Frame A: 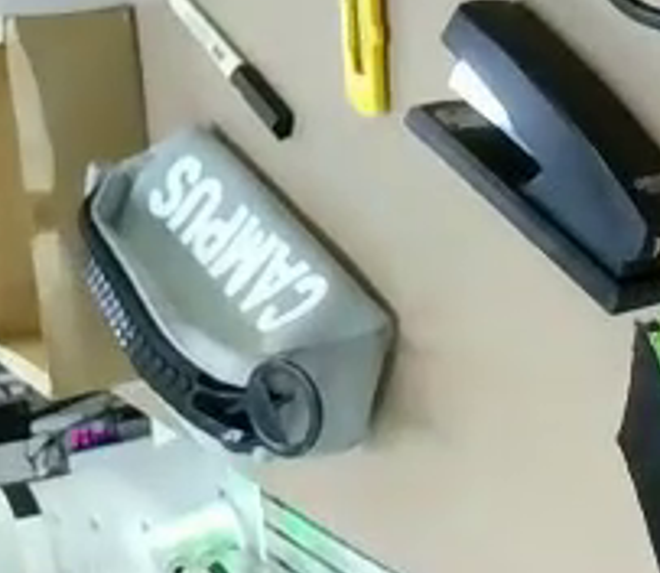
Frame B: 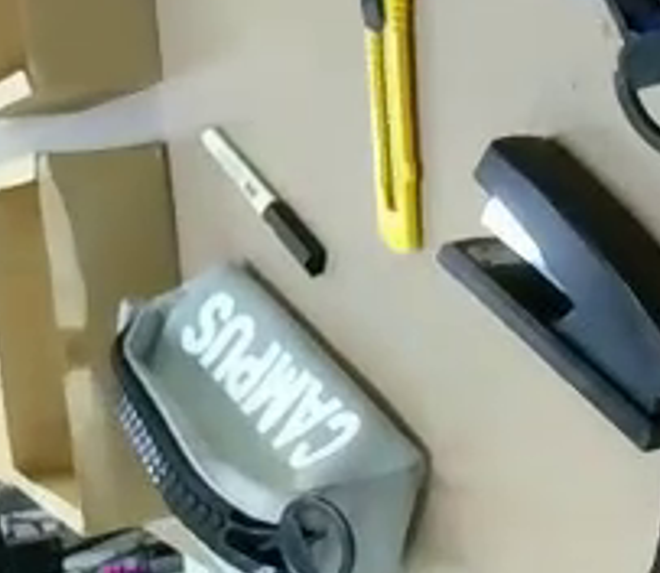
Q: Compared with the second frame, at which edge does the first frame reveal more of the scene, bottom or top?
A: Bottom.
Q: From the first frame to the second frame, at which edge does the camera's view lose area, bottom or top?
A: Bottom.
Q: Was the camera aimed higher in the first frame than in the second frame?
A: No.
